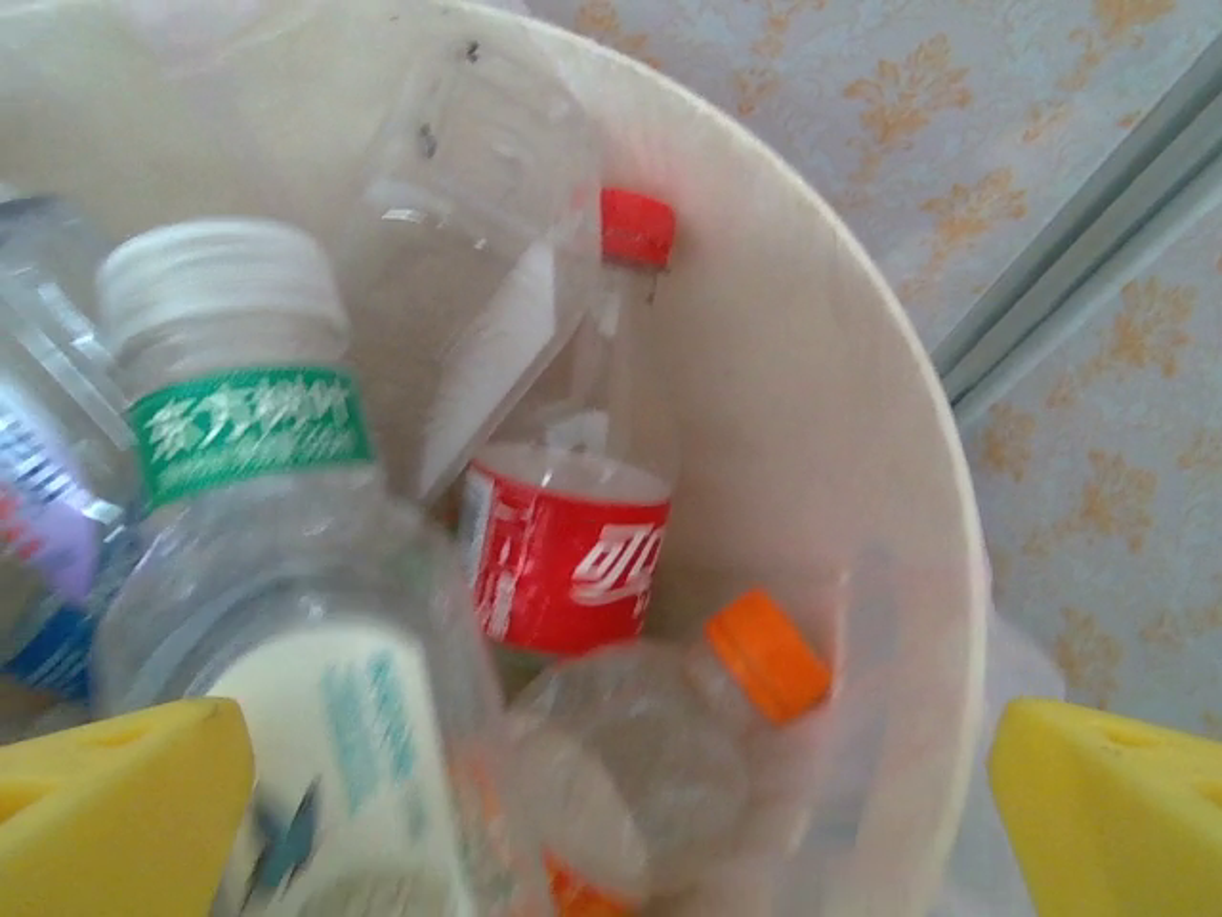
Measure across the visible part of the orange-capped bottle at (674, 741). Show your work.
Actual size ≈ 5.1 cm
Endpoints: (637, 642), (719, 860)
Size in pixels = √((719 − 637)² + (860 − 642)²) = 233 px
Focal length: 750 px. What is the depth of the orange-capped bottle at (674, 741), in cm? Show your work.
Depth = focal length × actual size ÷ size in pixels = 750 × 5.1 ÷ 233 = 16.4 cm
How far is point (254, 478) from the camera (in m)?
0.122
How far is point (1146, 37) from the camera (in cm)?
31.6
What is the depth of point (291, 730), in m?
0.106
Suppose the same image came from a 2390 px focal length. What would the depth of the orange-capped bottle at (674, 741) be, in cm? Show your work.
Depth = focal length × actual size ÷ size in pixels = 2390 × 5.1 ÷ 233 = 52.3 cm
